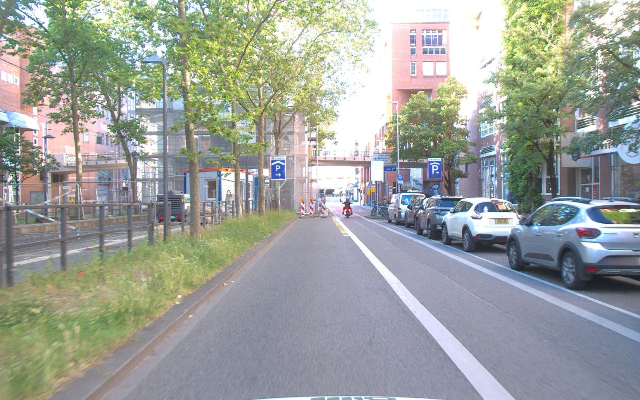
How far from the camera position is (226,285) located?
943cm

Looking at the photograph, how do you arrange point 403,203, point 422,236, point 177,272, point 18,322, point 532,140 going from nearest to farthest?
point 18,322 < point 177,272 < point 422,236 < point 532,140 < point 403,203

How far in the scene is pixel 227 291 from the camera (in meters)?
9.01

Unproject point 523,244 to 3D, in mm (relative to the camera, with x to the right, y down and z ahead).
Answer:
(4315, 992, 11691)

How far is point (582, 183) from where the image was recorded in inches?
1091

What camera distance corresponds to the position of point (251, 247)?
15.3 metres

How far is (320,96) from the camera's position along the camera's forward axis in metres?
49.3

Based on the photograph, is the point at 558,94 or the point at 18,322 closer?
the point at 18,322

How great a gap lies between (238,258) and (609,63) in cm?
1351

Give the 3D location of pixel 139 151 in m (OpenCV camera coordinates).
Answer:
(-16.86, -3.92, 48.89)

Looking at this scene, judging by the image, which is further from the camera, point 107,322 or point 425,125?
point 425,125

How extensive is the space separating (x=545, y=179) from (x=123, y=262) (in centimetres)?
2448

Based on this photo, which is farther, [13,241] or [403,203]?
[403,203]

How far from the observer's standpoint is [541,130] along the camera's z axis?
2409 cm

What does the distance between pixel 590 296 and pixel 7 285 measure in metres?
8.67

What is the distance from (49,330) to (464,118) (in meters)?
48.3

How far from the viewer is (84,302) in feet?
21.5

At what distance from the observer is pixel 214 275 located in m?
9.92

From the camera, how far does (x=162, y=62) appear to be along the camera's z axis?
13.4 metres

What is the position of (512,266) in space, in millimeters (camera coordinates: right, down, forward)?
(4369, 1558, 12538)

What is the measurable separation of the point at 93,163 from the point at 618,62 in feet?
172

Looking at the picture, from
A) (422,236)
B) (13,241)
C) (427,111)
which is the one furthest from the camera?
(427,111)

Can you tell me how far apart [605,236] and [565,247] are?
0.84 meters
